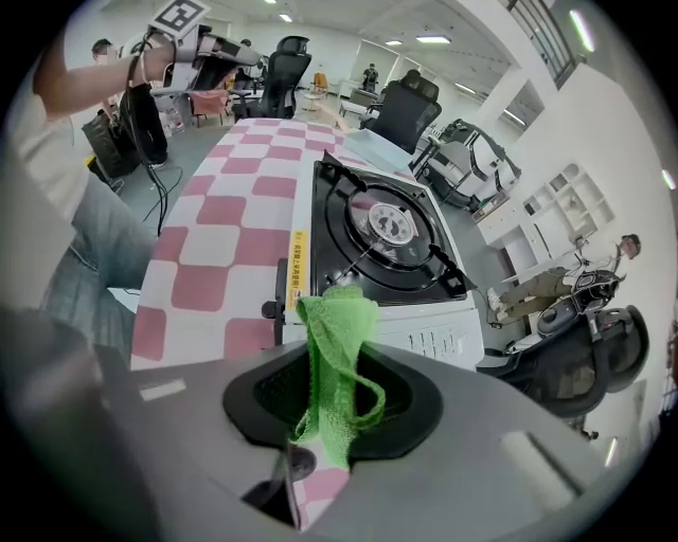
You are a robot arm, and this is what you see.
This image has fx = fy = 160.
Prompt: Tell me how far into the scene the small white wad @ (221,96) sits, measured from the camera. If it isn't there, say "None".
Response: None

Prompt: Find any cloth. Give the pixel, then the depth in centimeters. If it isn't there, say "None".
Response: (337,360), 7 centimeters

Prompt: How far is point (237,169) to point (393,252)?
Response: 35 centimeters

